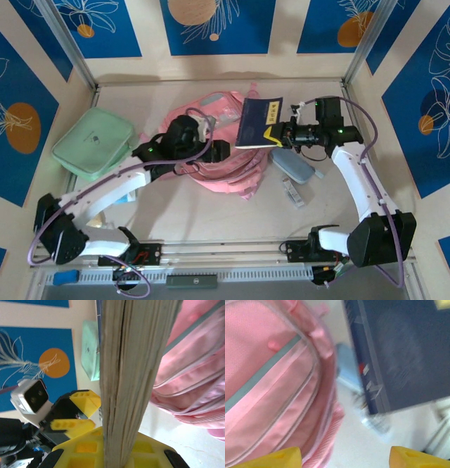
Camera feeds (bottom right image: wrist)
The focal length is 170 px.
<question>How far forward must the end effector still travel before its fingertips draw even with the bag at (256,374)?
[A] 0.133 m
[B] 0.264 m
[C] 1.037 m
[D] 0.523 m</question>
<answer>[A] 0.133 m</answer>
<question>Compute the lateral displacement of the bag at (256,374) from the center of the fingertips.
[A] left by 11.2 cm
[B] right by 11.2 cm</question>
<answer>[A] left by 11.2 cm</answer>
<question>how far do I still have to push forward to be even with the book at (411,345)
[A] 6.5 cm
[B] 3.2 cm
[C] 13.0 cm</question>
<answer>[A] 6.5 cm</answer>
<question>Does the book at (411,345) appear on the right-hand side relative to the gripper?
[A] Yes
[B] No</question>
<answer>[A] Yes</answer>
